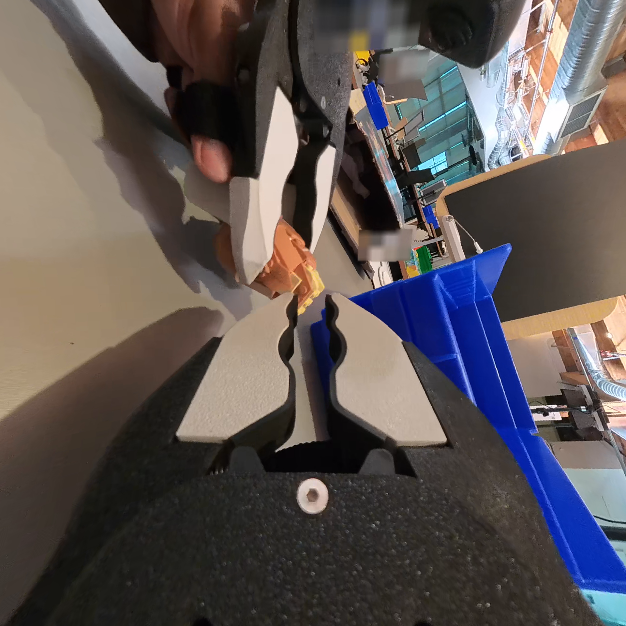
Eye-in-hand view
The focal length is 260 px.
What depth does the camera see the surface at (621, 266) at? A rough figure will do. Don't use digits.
forty-eight centimetres
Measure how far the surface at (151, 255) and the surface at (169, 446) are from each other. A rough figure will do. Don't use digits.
thirteen centimetres
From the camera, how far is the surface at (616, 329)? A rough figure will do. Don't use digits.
four hundred seventy-eight centimetres
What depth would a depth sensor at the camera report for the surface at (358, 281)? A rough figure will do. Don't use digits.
forty-five centimetres
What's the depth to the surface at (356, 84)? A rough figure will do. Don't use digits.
two hundred one centimetres
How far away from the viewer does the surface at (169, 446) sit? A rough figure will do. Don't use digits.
six centimetres
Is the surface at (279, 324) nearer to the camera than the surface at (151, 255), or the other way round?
the surface at (279, 324)
